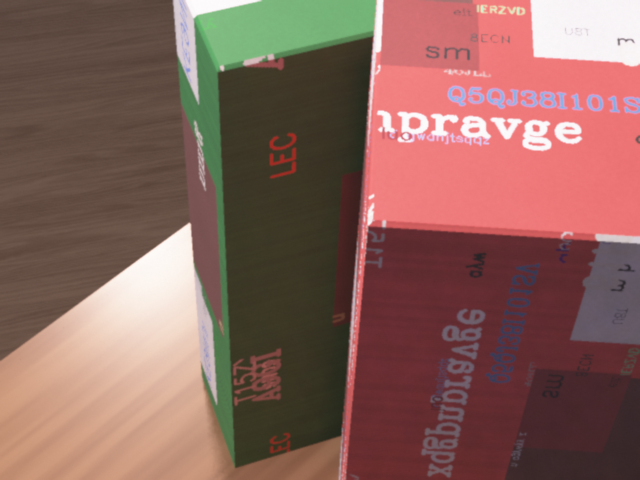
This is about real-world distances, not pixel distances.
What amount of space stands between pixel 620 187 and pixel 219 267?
14.7 cm

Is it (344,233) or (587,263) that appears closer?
(587,263)

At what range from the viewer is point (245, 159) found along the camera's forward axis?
1.041 feet

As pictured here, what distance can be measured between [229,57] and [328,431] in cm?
17.3

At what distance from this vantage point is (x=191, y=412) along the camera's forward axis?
44.4cm

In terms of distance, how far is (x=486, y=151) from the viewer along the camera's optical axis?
0.781ft

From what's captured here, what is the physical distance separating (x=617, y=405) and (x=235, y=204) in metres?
0.109

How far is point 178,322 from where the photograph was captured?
0.465m

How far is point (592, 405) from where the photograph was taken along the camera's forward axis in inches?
10.54

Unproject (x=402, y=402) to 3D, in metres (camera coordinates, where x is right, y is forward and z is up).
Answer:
(0.017, 0.271, -0.033)

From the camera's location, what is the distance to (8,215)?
208.5cm

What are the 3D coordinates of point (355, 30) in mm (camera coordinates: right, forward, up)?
(8, 300, 46)

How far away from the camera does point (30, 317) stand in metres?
1.969

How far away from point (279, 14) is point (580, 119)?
0.284 ft

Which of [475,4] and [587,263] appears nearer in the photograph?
[587,263]

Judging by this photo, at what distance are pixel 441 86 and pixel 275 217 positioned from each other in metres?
0.099

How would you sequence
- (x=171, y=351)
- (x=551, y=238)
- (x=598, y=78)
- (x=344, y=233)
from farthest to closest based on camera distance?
(x=171, y=351), (x=344, y=233), (x=598, y=78), (x=551, y=238)

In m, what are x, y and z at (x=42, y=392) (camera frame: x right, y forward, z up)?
(-0.092, 0.447, -0.050)

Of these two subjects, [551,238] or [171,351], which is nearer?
[551,238]

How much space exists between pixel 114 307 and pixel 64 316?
0.057 ft

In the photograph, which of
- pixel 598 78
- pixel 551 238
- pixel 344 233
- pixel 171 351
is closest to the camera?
pixel 551 238

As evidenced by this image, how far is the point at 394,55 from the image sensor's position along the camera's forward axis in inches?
9.93

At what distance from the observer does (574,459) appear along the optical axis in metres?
0.285
